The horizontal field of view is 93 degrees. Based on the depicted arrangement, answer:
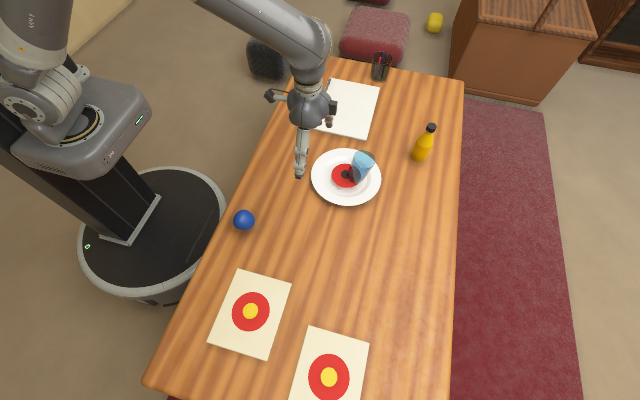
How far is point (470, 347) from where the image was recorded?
127.3cm

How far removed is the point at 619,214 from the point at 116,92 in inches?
91.58

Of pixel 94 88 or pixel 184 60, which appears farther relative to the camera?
pixel 184 60

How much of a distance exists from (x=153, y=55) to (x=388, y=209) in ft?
7.070

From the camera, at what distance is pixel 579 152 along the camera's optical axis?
1855mm

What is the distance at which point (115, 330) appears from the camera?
129.5 cm

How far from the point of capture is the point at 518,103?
2.048m

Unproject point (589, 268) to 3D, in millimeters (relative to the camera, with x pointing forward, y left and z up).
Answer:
(1481, -1300, -331)

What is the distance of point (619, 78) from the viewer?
7.290ft

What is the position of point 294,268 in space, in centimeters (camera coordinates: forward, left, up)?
(96.7, 8.0, -21.6)

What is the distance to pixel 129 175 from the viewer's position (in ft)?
3.710

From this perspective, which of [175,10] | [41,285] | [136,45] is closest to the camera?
[41,285]

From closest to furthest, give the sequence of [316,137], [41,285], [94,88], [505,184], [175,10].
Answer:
1. [94,88]
2. [316,137]
3. [41,285]
4. [505,184]
5. [175,10]

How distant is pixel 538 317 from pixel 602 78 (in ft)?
6.468

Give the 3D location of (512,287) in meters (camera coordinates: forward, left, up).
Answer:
(1.405, -0.881, -0.401)

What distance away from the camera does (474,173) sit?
5.682 feet

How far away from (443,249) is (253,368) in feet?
2.228

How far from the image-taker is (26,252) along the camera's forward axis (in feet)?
4.791

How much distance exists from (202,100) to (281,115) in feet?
3.199

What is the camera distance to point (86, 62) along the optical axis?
218.3 centimetres

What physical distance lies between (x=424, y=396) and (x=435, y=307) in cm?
23.5

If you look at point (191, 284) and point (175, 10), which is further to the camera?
point (175, 10)

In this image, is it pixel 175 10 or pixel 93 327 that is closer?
pixel 93 327
